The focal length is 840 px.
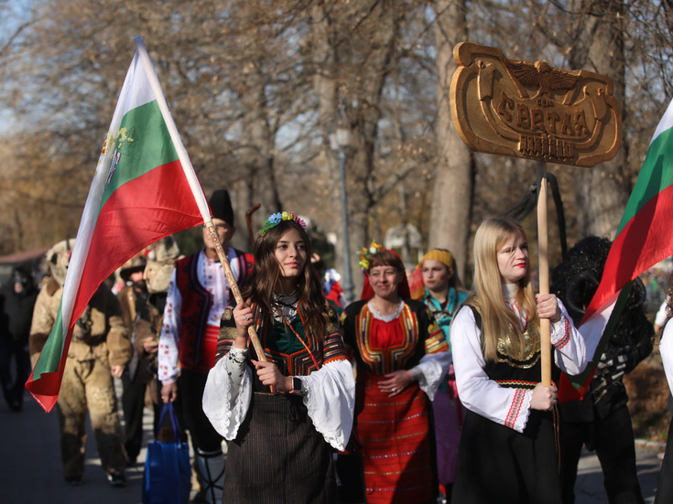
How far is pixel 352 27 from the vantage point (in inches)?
412

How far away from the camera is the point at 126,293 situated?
27.1 feet

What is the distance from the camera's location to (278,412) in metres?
3.65

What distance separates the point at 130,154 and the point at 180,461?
241 cm

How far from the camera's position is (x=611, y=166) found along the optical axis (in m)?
9.62

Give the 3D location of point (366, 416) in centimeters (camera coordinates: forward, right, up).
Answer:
(484, 17, -95)

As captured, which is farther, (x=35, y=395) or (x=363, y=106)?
(x=363, y=106)

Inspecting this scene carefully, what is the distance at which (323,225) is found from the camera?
5298 cm

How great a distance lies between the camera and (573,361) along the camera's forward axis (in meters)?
3.62

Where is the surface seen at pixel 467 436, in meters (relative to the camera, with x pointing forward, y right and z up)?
(3.71, 0.57, -0.81)

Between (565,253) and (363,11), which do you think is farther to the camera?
(363,11)

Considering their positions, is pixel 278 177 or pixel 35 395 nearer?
pixel 35 395

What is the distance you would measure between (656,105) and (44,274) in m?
6.09

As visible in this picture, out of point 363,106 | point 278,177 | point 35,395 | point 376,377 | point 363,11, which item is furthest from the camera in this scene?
point 278,177

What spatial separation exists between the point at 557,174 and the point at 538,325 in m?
10.8

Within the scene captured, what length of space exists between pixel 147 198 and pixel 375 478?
6.90 ft

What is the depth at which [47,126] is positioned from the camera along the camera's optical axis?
2463 cm

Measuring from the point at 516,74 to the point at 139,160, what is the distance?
176cm

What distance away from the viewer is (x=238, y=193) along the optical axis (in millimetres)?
22246

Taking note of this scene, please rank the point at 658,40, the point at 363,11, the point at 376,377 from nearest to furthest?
the point at 376,377 < the point at 658,40 < the point at 363,11

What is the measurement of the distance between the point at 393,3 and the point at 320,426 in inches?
263

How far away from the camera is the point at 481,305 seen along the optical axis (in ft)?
12.0

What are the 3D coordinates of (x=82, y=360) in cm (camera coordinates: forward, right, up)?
(662, -202, -87)
